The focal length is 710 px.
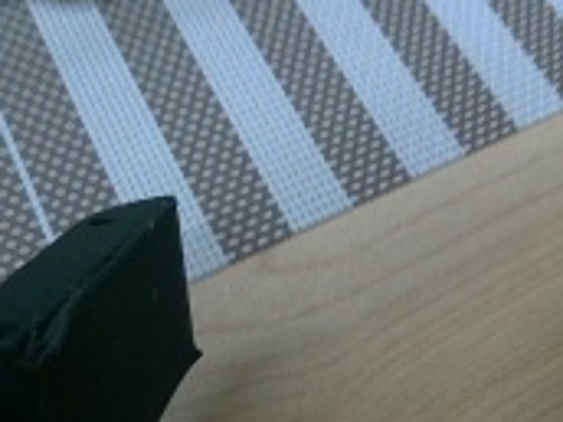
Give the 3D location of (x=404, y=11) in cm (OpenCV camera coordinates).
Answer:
(2.5, -3.9, 14.1)

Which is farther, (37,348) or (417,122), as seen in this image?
(417,122)

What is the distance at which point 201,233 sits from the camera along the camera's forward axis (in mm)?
123

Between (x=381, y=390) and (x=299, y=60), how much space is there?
0.065m

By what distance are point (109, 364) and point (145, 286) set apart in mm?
12

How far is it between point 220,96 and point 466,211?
4.9 centimetres

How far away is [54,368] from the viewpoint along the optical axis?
2.83 inches

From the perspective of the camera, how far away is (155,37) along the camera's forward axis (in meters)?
0.143

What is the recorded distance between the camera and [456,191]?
0.122m

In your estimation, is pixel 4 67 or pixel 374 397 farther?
pixel 4 67

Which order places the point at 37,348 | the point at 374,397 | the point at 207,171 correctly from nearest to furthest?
the point at 37,348 → the point at 374,397 → the point at 207,171

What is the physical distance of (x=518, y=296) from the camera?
11.2cm

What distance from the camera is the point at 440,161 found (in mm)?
125

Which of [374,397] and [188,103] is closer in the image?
[374,397]

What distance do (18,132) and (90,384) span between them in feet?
0.231

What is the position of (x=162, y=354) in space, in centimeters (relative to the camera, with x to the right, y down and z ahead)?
(-1.5, 1.9, 9.5)

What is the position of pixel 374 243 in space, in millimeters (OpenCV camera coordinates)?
(16, 6, 119)

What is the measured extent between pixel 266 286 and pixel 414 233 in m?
0.026

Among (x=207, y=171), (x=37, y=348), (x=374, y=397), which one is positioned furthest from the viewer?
(x=207, y=171)

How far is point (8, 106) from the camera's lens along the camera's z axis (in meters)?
0.138

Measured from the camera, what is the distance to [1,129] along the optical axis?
136 mm

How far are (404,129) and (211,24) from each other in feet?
0.141

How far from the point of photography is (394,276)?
0.381 feet
